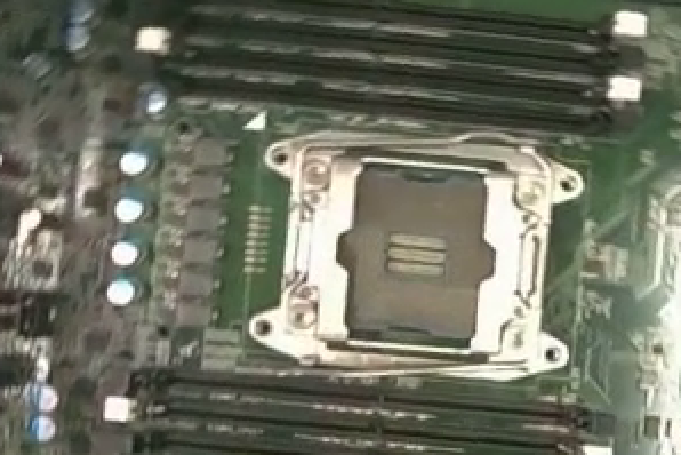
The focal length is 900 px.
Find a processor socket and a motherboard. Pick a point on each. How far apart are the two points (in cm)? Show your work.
Processor socket: at (419, 236), depth ≈ 29.4 cm
Motherboard: at (311, 277), depth ≈ 28.9 cm
Difference across the image ≈ 3.7 cm
Depth difference = 29.4 - 28.9 = 0.5 cm
Total distance = √(difference across the image² + depth difference²) = √(3.7² + 0.5²) = 3.7 cm
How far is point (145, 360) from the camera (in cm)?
29.4
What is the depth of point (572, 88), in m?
0.295
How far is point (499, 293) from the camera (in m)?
0.293
